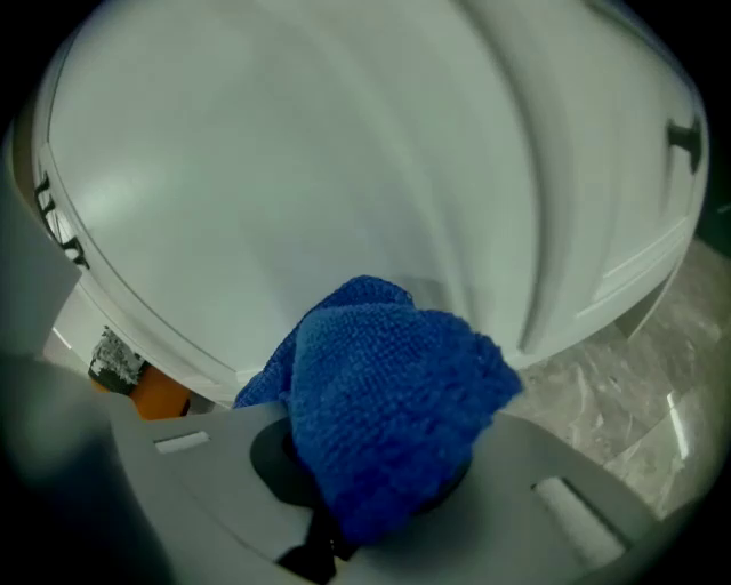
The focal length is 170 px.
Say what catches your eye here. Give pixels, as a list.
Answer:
- blue cloth (384, 399)

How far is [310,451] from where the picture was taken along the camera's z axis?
54 millimetres
